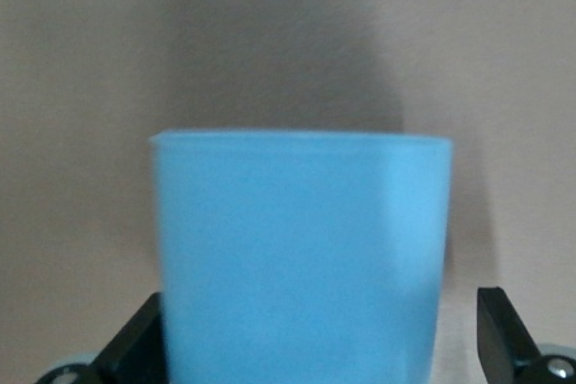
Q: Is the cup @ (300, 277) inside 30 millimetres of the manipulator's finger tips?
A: No
